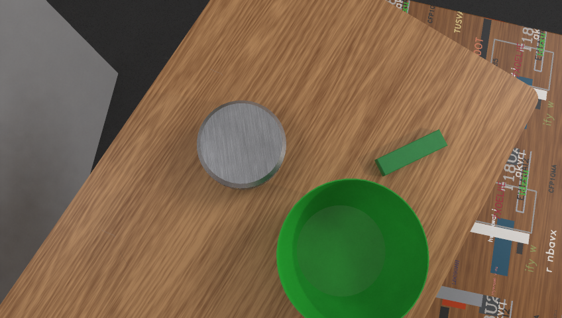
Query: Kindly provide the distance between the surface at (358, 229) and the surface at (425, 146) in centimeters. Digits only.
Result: 11.0
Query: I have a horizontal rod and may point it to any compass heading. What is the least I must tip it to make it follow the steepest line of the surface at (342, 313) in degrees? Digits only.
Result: 62
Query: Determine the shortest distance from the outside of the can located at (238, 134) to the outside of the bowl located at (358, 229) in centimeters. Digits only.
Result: 3.7
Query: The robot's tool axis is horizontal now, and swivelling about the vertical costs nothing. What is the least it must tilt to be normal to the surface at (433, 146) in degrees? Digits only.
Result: 90
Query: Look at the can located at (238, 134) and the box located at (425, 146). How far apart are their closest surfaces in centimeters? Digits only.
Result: 9.3
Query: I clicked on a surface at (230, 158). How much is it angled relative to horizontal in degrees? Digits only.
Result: 0
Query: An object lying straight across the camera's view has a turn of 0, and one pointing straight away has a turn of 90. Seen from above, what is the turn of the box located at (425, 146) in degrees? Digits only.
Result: 25
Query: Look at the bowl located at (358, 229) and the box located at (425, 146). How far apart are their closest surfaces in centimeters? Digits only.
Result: 3.4
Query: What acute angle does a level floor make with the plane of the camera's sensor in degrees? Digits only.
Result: 8
